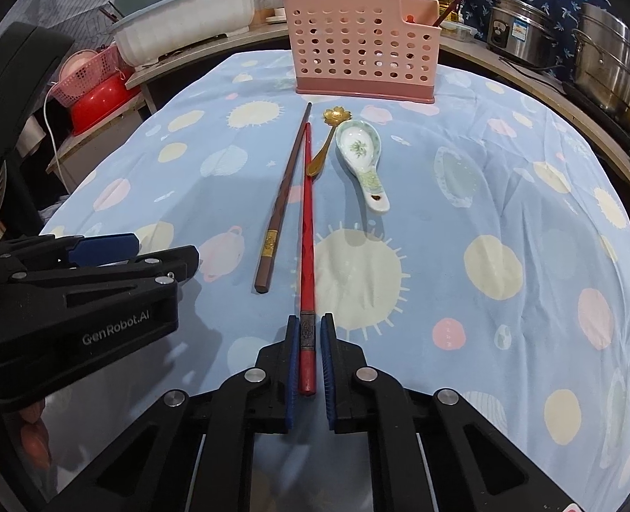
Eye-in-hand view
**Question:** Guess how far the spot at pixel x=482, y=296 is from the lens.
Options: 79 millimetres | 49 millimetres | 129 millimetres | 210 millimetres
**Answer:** 129 millimetres

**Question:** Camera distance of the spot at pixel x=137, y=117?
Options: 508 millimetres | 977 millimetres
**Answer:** 508 millimetres

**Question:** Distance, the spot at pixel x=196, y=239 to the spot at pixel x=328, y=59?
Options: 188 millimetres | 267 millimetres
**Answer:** 267 millimetres

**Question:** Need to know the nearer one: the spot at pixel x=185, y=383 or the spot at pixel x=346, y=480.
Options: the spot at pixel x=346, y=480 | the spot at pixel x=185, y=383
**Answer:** the spot at pixel x=346, y=480

